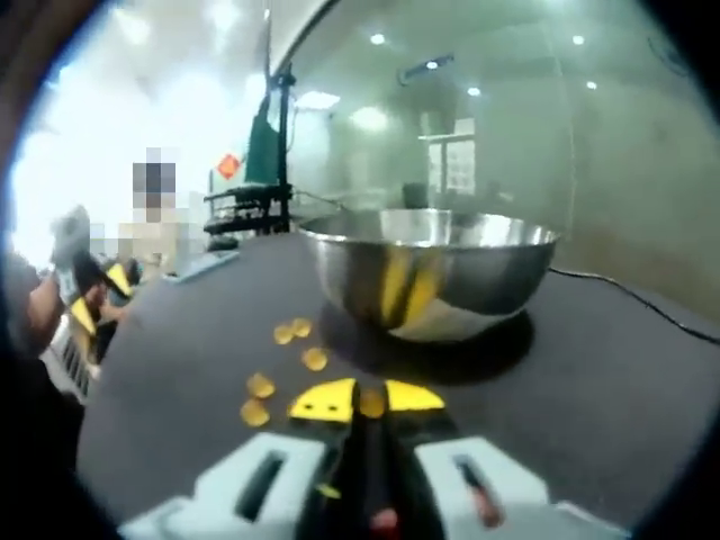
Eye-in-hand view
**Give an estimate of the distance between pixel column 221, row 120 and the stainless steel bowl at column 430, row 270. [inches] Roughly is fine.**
approximately 143in

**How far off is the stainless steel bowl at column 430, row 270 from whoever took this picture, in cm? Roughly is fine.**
approximately 10cm

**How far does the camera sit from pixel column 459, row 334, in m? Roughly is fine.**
approximately 0.13m

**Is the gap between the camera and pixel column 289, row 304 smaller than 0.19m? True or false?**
false

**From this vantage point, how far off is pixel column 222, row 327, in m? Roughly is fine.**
approximately 0.19m

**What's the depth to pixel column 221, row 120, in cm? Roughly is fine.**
approximately 226cm

